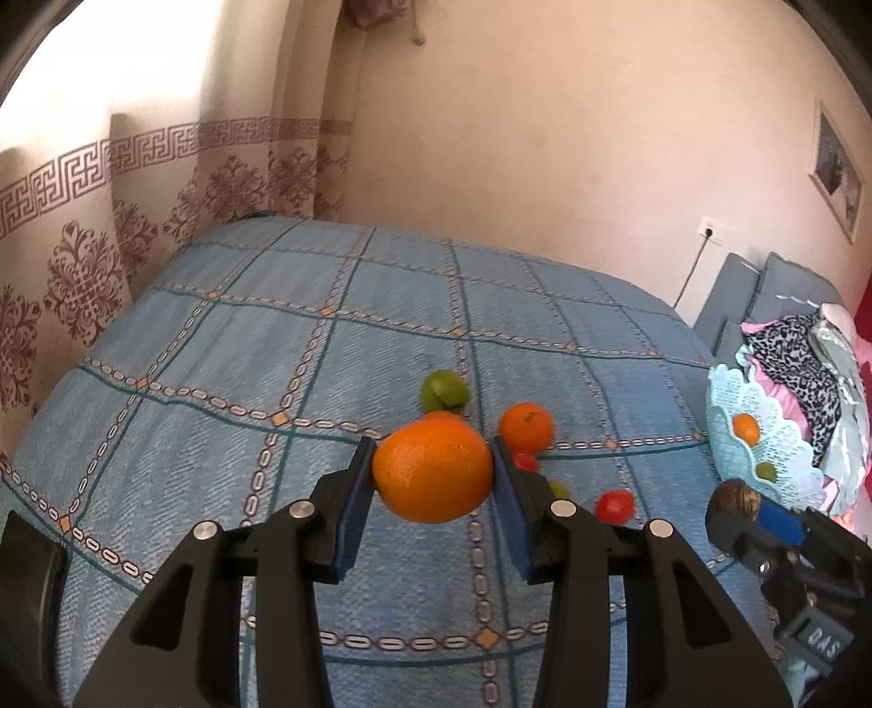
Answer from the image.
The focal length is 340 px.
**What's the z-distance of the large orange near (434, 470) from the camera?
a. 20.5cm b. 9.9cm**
b. 9.9cm

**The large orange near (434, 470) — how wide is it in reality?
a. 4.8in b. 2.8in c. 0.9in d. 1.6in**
d. 1.6in

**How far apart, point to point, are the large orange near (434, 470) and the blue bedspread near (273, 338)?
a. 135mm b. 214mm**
b. 214mm

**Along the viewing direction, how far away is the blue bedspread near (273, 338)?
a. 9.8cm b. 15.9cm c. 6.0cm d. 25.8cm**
d. 25.8cm

